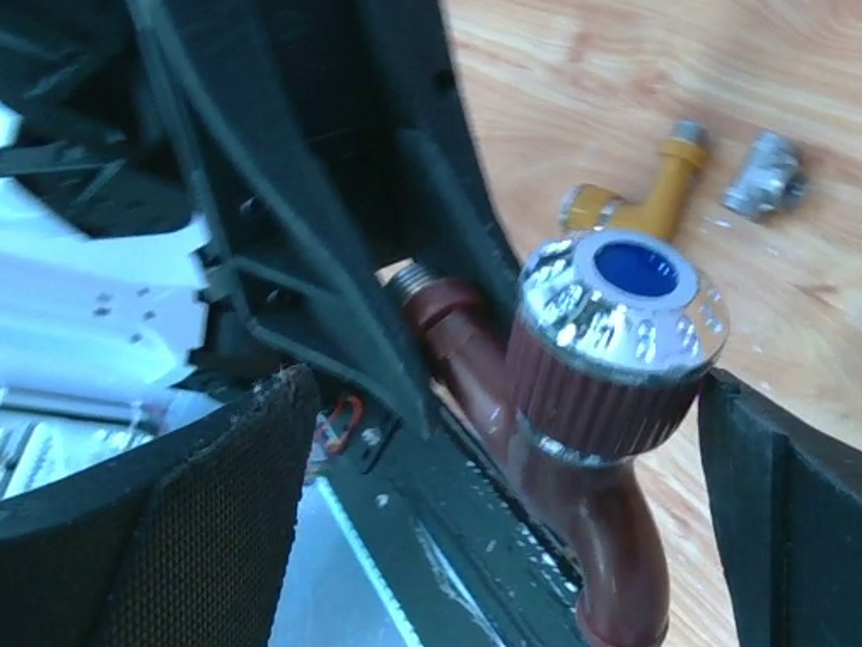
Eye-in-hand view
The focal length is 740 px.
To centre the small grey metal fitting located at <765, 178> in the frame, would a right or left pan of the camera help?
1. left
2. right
2
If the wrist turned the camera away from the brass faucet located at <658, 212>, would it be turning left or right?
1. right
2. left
2
